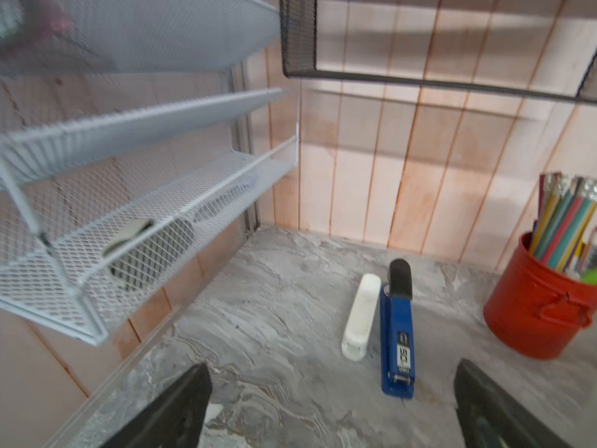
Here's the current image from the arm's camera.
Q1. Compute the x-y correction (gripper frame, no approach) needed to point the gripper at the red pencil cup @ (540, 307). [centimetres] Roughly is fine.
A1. Go 22 centimetres right and 10 centimetres down.

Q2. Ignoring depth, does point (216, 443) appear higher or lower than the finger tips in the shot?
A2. Point (216, 443) is lower in the shot.

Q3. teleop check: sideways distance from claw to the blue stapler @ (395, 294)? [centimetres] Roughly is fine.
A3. Approximately 8 centimetres right.

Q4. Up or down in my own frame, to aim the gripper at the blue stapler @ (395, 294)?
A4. It's down.

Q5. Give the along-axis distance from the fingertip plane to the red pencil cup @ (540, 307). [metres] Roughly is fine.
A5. It's 0.14 metres.

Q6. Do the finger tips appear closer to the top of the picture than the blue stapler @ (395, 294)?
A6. No.

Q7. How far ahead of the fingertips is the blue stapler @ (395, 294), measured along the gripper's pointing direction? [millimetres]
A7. 169 millimetres more.

